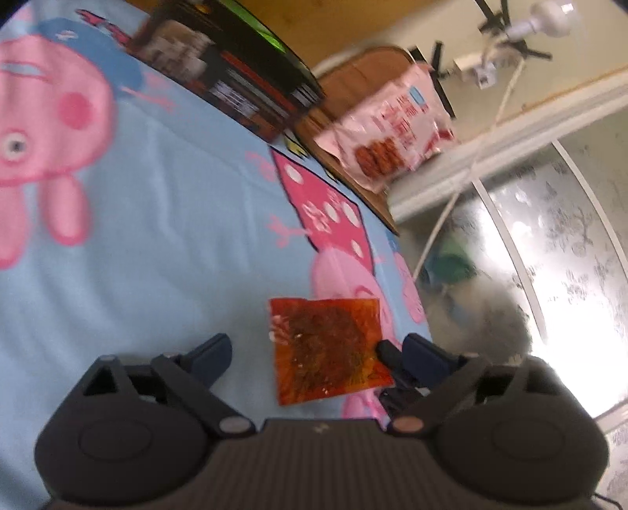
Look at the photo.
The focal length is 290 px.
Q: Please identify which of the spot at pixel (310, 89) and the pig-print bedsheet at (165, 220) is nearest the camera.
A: The closer one is the pig-print bedsheet at (165, 220).
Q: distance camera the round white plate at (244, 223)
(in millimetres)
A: I can't find the round white plate in this picture.
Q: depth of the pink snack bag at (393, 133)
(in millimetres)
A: That's 439 millimeters.
